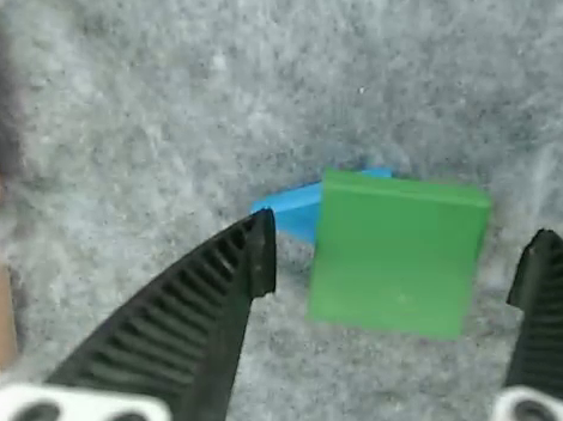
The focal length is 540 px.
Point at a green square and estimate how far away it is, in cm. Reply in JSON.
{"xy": [398, 244], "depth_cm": 11.6}
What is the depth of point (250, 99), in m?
0.12
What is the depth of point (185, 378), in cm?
8.1
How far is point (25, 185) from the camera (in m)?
0.13
